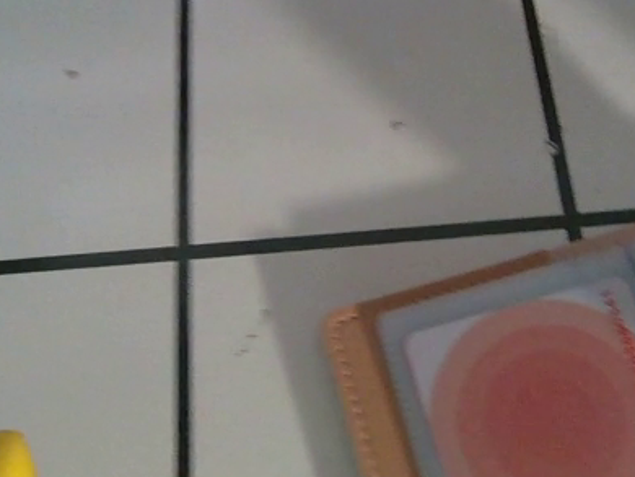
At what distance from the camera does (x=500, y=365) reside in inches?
5.70

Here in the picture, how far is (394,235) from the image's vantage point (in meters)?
0.164

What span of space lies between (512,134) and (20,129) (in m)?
0.135

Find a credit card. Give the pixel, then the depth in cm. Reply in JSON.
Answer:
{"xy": [547, 424], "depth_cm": 14.0}

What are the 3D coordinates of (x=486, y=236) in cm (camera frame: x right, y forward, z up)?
(4.3, 16.2, 0.0)

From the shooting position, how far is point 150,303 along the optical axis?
0.533ft

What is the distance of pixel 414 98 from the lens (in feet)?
0.575

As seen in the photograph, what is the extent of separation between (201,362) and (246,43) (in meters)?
0.090

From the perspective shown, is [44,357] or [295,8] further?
[295,8]

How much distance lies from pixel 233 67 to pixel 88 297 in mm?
74

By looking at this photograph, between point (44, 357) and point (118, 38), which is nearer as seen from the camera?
point (44, 357)

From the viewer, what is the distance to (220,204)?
17.0 centimetres

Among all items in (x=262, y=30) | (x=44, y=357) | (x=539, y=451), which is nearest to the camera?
(x=539, y=451)

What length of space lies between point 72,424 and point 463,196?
11.1 cm

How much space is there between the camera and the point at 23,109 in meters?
0.182

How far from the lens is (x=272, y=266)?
0.163m

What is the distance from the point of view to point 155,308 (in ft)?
0.532

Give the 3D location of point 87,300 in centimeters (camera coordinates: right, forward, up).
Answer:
(-5.8, 16.4, -1.6)
